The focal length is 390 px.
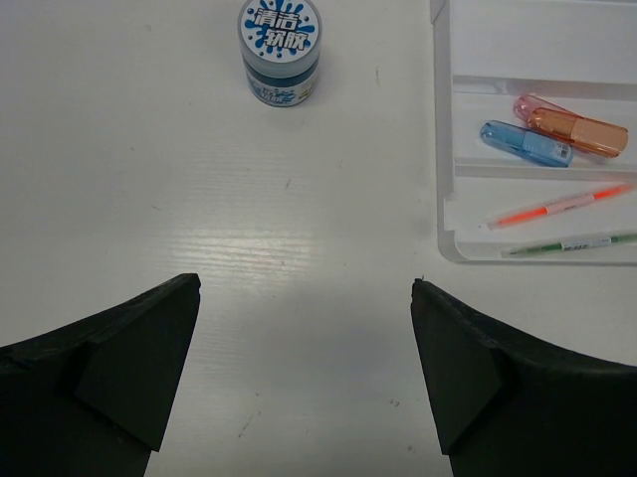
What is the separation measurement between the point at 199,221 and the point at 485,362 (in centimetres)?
29.6

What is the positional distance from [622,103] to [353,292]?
12.57 inches

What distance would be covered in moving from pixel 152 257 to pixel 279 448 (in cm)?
19.4

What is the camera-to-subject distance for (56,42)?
1.137 feet

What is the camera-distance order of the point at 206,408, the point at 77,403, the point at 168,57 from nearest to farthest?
the point at 77,403, the point at 206,408, the point at 168,57

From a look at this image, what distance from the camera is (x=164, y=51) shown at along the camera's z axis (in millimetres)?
352

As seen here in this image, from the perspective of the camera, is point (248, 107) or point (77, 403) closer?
point (77, 403)

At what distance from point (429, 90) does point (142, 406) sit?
354 mm

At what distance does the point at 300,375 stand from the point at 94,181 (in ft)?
0.802

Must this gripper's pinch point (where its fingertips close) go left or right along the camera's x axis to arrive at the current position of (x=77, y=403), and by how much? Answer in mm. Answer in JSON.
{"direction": "left", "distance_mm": 42}

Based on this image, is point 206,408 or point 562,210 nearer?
point 206,408

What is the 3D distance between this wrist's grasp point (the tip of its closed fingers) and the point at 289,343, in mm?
198

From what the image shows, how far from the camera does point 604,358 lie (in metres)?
0.350

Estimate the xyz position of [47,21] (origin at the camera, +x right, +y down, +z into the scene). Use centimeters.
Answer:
(-24.4, -19.9, 34.8)

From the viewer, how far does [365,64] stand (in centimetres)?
36.4

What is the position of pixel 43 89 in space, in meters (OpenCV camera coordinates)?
(-0.243, -0.135, 0.341)

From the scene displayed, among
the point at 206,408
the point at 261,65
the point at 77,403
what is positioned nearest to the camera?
the point at 77,403

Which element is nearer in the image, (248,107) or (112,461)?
(112,461)

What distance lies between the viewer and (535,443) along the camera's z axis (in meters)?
0.065

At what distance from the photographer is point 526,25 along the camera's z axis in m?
0.375

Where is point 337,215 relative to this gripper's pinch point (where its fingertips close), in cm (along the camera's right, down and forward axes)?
(2.3, -4.1, 19.8)

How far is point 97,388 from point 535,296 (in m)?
0.364

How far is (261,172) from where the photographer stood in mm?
347

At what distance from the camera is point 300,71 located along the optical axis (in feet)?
0.989

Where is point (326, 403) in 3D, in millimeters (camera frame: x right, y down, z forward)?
(7, 138, 331)

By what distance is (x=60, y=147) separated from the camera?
0.338 meters

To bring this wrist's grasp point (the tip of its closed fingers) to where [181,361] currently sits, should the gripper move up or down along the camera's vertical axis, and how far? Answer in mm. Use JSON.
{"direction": "down", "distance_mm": 24}
